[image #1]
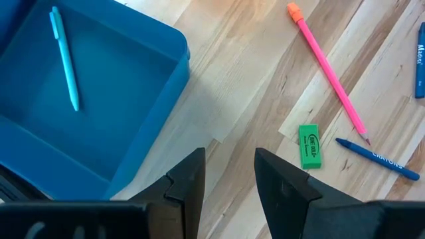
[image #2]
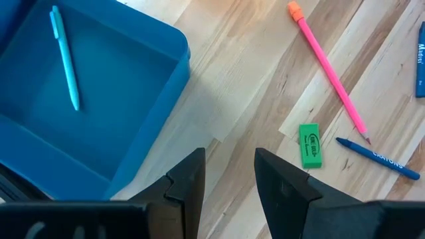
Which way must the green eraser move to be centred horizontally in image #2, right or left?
Left
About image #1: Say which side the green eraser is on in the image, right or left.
Right
